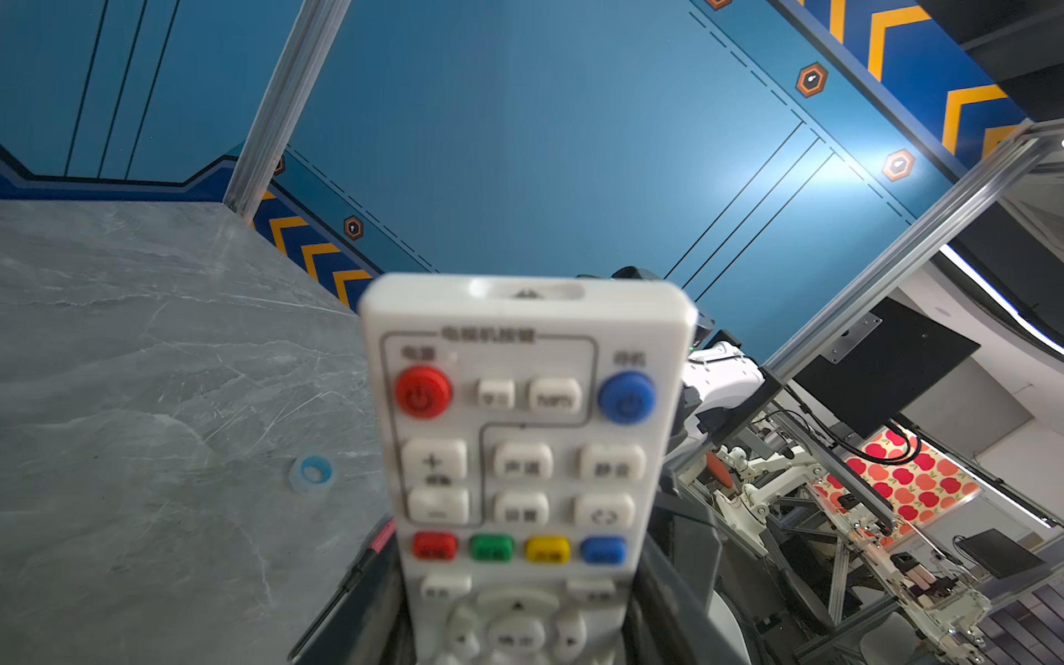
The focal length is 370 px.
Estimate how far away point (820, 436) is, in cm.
80.6
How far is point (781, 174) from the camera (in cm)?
63.7
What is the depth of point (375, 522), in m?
0.457
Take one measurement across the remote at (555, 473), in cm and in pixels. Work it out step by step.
Actual size ≈ 4.7 cm
Endpoints: (384, 468), (658, 476)
Apparent size = √((658 - 384)² + (476 - 468)²) = 274 px
